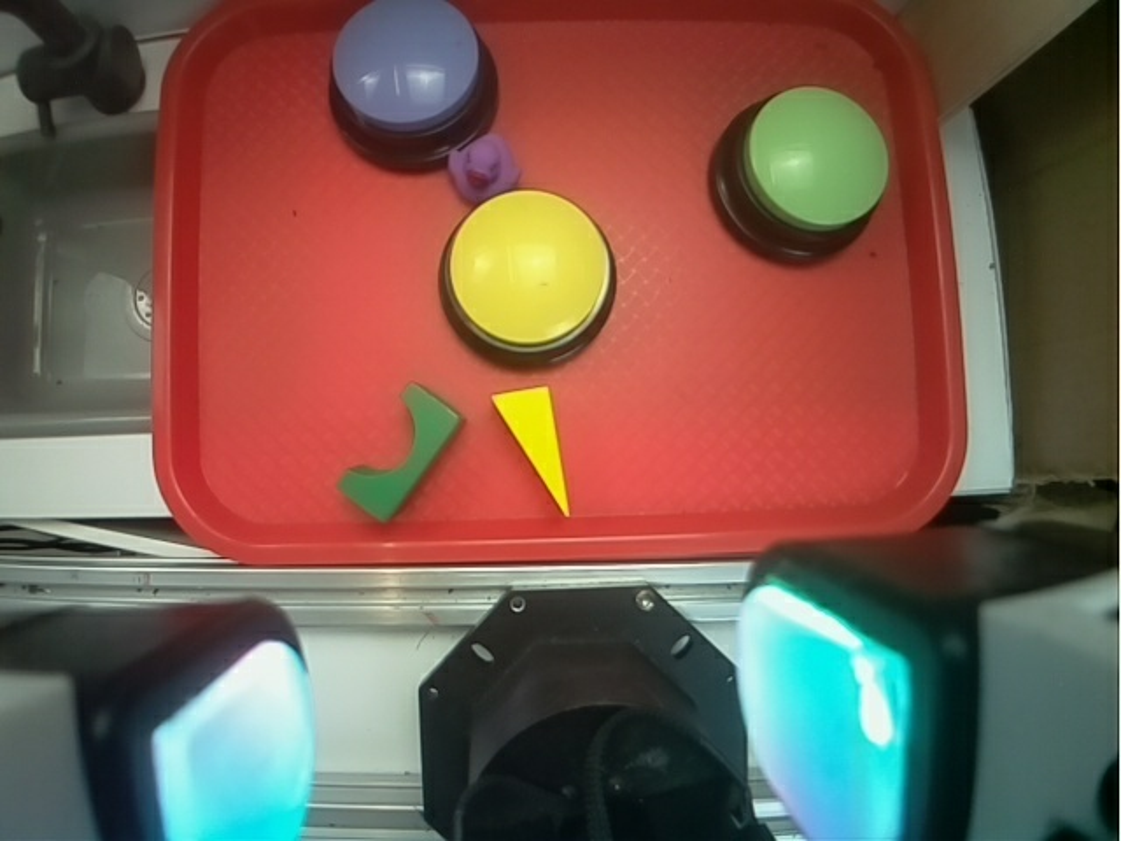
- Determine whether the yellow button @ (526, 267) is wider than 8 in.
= no
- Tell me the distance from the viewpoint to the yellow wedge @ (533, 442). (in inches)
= 10.3
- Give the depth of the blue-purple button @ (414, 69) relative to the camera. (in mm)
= 261
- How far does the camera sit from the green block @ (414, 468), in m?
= 0.263
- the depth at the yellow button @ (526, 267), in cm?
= 26.0
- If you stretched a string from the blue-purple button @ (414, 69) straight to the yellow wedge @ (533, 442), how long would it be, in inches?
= 7.2
